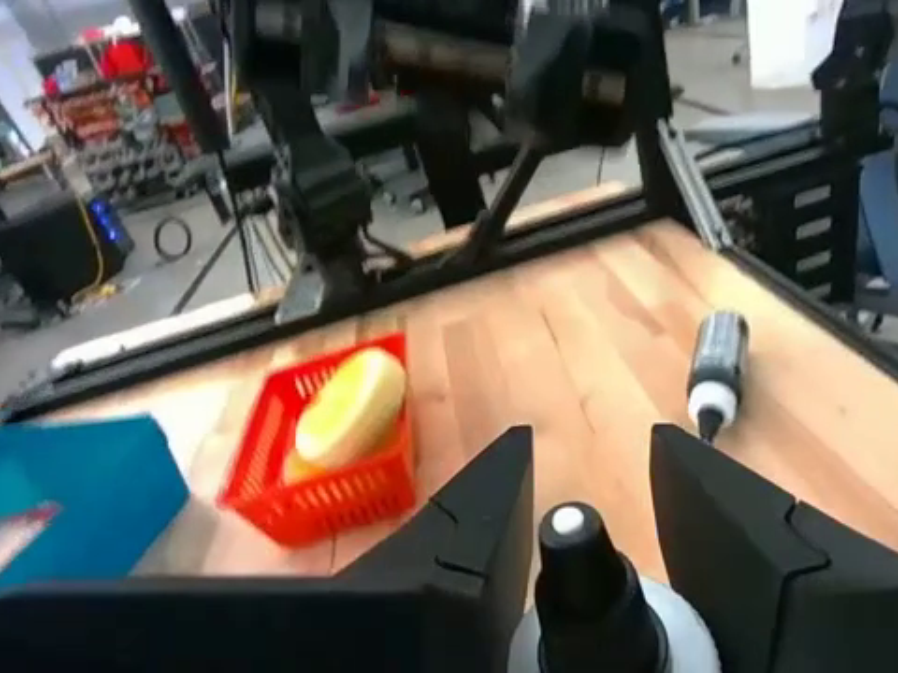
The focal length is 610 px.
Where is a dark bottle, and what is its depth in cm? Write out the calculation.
Location: (717, 371)
Edges: (691, 373), (741, 379)
Span in pixels = √((741 − 691)² + (379 − 373)²) = 50 px
Actual span ≈ 3.1 cm
Distance = focal length × actual span / span in pixels = 610 × 3.1 / 50 = 37.8 cm
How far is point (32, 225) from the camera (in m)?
3.632
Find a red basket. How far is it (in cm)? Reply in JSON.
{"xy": [283, 490], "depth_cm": 34.5}
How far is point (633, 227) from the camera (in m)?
0.679
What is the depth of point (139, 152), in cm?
477.6
